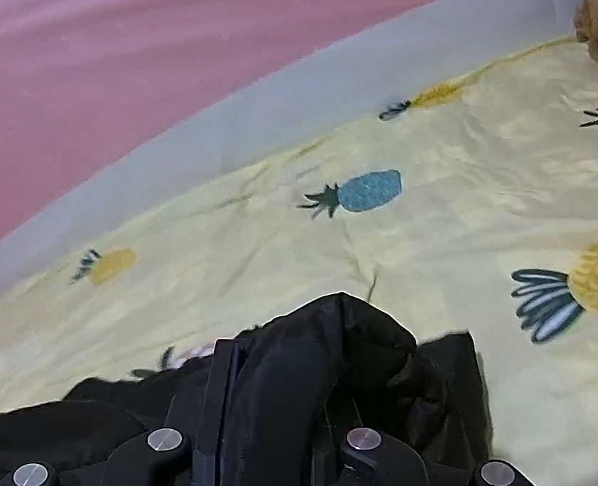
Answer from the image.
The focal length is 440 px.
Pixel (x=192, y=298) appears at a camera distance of 0.63 m.
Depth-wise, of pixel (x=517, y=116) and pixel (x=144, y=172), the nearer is pixel (x=517, y=116).
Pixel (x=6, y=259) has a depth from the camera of 0.93 m.
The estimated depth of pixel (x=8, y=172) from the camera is 0.82 m.
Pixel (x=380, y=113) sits 0.83 m from the camera.
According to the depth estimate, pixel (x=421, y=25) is 0.76 m from the camera.
